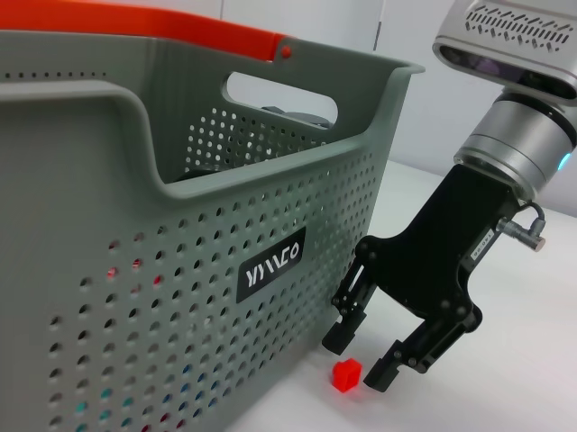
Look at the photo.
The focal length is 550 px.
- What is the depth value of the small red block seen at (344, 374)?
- Its depth is about 34.7 centimetres.
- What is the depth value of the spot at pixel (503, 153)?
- Its depth is about 28.8 centimetres.
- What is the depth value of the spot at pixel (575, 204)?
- Its depth is about 80.8 centimetres.
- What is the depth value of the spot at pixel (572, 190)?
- Its depth is about 80.5 centimetres.
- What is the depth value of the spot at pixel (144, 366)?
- Its depth is about 21.4 centimetres.
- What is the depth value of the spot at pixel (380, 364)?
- Its depth is about 33.6 centimetres.
